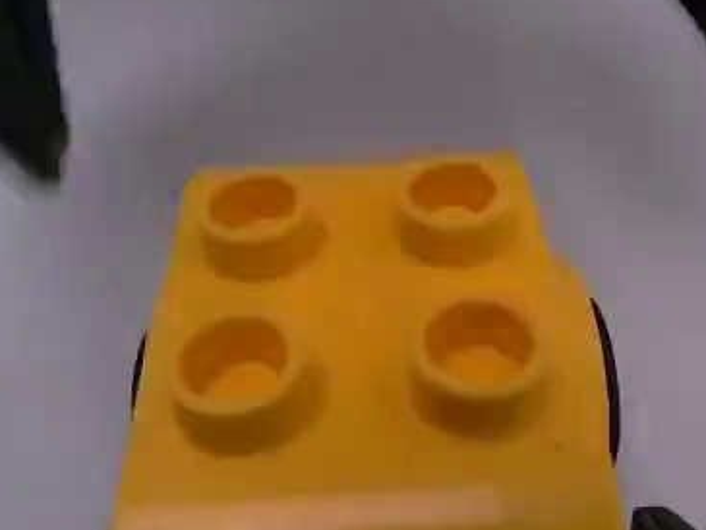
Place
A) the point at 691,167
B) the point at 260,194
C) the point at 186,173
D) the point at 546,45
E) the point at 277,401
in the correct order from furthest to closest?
the point at 546,45
the point at 186,173
the point at 691,167
the point at 260,194
the point at 277,401

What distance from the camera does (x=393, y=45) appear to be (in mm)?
214

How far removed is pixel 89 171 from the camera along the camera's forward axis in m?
0.188

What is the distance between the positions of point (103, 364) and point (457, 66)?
11.9 centimetres

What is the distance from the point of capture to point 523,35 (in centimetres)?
21.0

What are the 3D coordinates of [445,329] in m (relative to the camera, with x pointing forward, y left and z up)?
(0.060, -0.007, -0.005)

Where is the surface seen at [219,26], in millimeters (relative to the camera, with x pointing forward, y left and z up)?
(234, 40, 73)

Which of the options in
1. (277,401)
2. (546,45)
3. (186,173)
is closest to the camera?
(277,401)

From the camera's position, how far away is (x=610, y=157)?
167mm

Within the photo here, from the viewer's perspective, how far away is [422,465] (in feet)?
0.175

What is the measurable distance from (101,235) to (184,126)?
0.041 metres

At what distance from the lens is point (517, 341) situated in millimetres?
59

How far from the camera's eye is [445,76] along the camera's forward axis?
200 mm

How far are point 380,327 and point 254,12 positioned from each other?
19.6 centimetres

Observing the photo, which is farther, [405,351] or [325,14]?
[325,14]

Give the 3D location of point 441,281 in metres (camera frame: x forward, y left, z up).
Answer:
(0.068, -0.008, -0.001)

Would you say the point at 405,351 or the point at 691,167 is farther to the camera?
the point at 691,167

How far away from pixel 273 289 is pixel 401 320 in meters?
0.013

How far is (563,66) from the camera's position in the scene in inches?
7.73

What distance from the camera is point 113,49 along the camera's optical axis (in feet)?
0.759

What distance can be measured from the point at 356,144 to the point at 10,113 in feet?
0.310

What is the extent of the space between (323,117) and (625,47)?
0.084 meters

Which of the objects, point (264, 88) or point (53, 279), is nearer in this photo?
point (53, 279)
